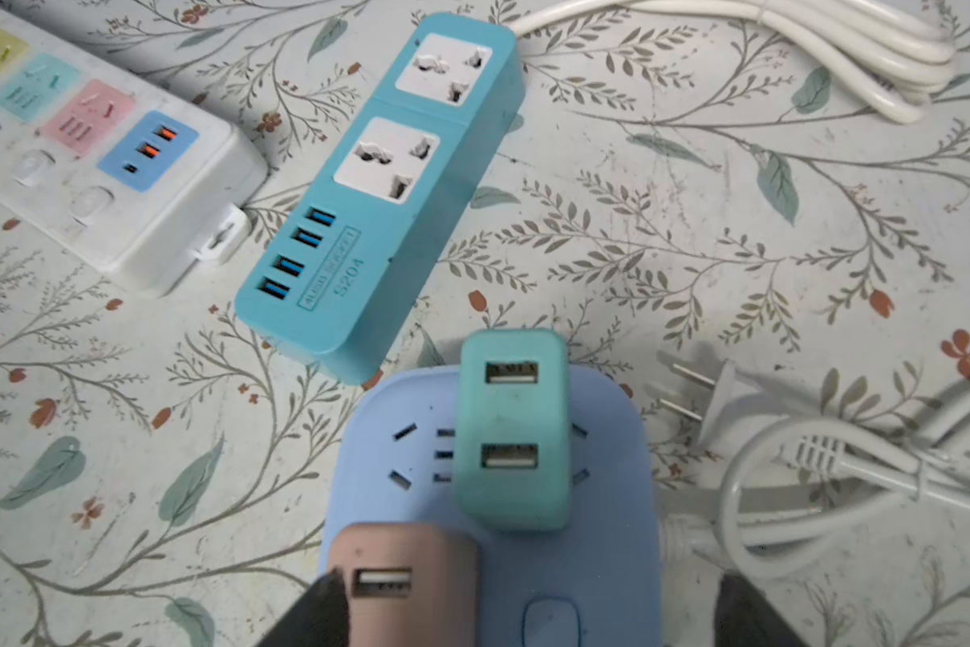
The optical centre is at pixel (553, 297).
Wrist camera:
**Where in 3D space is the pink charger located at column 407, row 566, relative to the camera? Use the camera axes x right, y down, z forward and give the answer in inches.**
(-1.0, 2.0, 4.3)

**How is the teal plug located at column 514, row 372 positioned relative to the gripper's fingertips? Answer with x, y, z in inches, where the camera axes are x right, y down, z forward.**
(-0.1, -1.3, 1.3)

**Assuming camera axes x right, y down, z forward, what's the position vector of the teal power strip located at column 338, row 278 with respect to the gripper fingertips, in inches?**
(-2.7, -2.2, 4.0)

